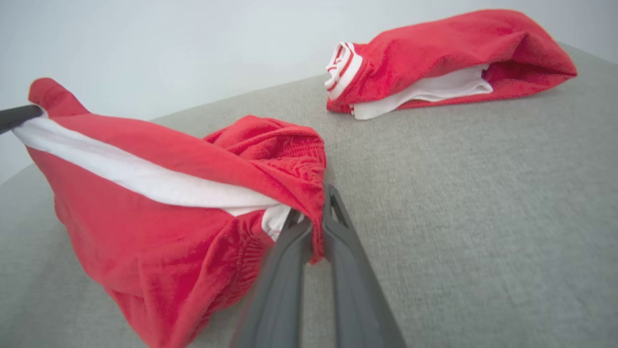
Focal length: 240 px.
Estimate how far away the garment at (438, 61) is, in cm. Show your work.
Physical size ~ 17.8 cm
Edges: (331, 75), (558, 46)
Size in the image = sqrt((558 - 331)**2 + (75 - 46)**2) = 229 px
Distance from the camera = focal length * physical size / size in the image = 240 * 17.8 / 229 = 18.7 cm
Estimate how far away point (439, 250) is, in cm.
13.0
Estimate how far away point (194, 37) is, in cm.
46.9
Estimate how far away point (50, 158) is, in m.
0.16
